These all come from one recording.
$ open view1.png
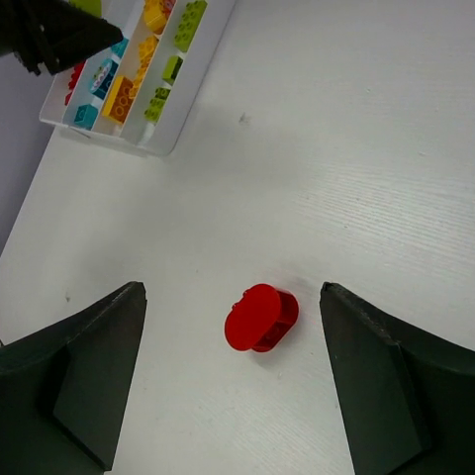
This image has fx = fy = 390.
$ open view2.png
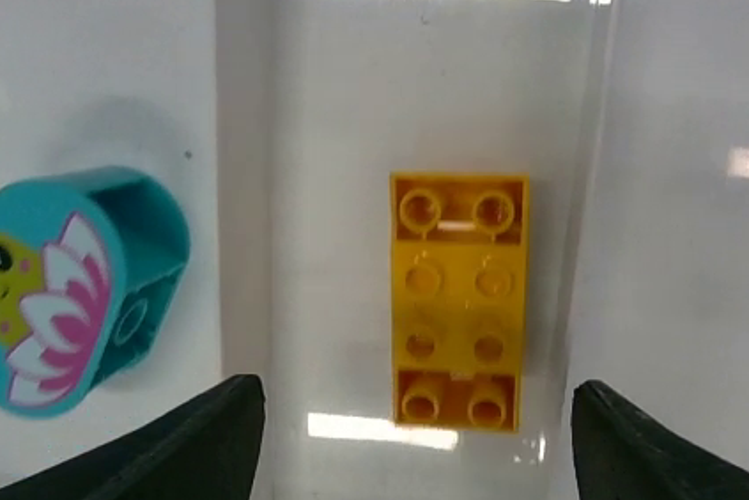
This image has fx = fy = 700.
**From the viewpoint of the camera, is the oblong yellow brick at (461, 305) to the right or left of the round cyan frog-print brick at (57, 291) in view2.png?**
right

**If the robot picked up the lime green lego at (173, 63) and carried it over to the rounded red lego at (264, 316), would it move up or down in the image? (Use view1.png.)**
down

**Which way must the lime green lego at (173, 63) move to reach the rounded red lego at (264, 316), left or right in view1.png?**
right

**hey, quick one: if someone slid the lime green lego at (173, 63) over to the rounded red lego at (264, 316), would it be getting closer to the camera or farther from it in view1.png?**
closer

